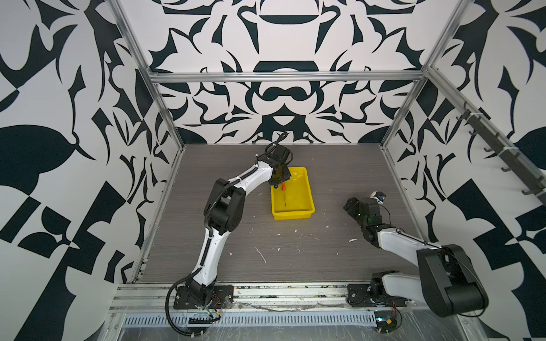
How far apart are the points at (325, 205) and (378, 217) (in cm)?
30.5
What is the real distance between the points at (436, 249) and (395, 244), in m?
0.11
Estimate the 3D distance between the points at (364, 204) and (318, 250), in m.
0.28
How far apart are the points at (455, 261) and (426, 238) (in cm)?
58.6
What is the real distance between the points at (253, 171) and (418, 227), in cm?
81.9
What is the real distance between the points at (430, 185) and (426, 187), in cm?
2.0
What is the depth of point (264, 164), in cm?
73.6
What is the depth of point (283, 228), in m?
0.92
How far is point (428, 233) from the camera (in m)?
0.94
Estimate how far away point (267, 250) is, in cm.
86.4
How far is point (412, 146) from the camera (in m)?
1.04
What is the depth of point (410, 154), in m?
1.05
